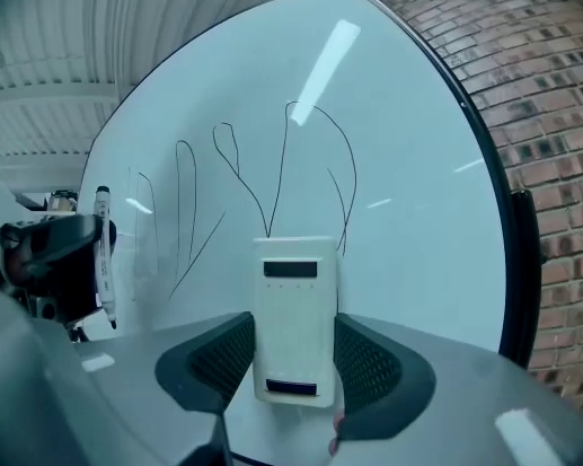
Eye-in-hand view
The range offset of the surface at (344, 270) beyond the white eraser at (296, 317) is 3 cm.
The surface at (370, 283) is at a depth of 11 cm.
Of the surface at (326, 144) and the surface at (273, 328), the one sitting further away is the surface at (326, 144).
